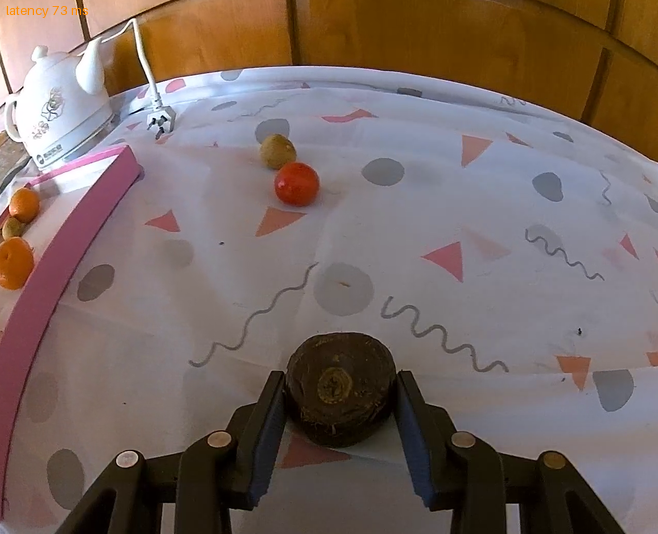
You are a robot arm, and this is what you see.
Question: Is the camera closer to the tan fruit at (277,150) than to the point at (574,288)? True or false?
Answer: False.

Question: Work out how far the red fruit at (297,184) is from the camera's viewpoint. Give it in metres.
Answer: 0.188m.

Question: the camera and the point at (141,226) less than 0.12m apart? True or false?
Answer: False.

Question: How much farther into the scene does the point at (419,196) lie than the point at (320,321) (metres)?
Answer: 0.058m.

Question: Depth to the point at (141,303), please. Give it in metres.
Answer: 0.150m.

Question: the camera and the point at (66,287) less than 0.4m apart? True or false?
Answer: True.

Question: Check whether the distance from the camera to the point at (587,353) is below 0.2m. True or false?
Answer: True.

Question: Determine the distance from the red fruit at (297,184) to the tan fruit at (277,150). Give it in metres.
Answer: 0.047m.

